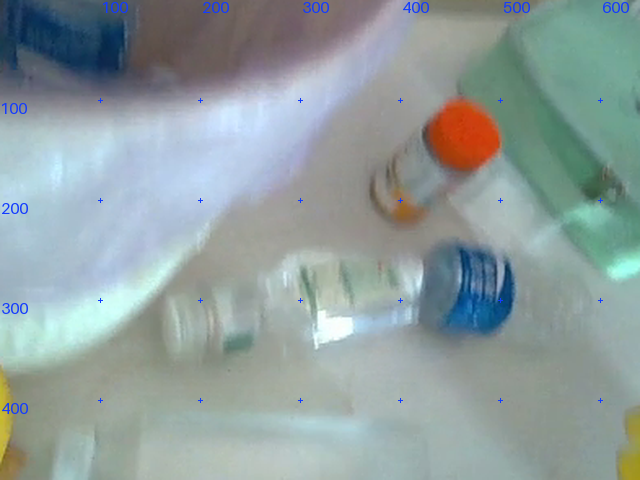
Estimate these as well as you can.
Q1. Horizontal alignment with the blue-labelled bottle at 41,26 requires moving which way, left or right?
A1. left

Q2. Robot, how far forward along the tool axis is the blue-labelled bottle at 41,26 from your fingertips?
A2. 227 millimetres

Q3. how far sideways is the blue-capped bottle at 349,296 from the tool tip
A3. 17 millimetres to the right

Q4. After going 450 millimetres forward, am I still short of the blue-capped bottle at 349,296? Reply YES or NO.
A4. NO

